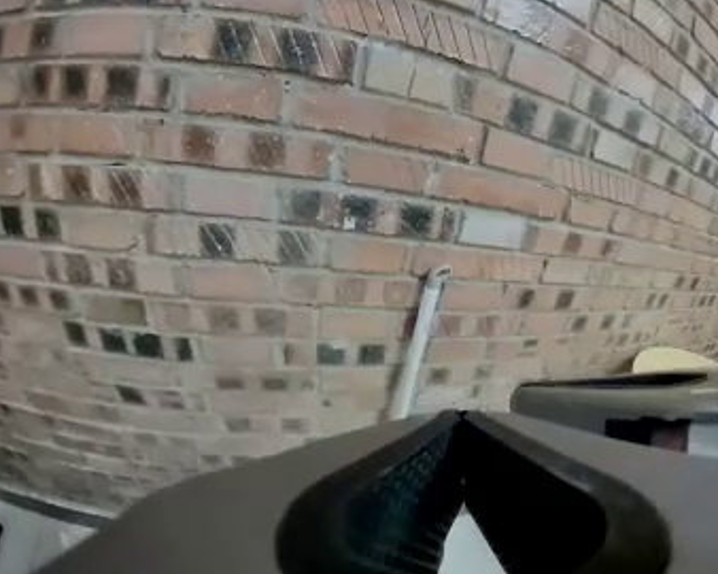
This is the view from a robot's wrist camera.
what depth is the point at <417, 343> at 50.8 cm
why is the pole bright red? the pole isn't red, it's a pale whitish grey.
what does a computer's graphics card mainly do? it mainly handles drawing the images and video that show up on the screen.
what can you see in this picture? there's a brick wall, a pale pole leaning on it, a dark gripper at the bottom, and a grey object with a yellowish rounded thing behind it on the right.
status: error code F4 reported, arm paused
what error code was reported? the reported error code is F4.
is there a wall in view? yes, a wall fills most of the view.
